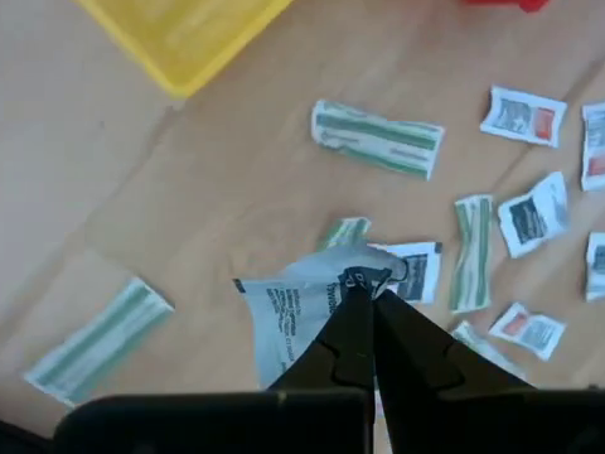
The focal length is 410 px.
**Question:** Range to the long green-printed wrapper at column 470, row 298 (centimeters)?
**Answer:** It's roughly 30.0 centimeters from the lens.

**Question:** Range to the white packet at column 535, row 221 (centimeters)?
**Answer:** It's roughly 29.6 centimeters from the lens.

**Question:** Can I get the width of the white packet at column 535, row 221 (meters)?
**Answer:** Just about 0.054 meters.

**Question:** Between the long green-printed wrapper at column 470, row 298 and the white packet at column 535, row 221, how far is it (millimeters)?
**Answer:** Roughly 73 millimeters in a straight line.

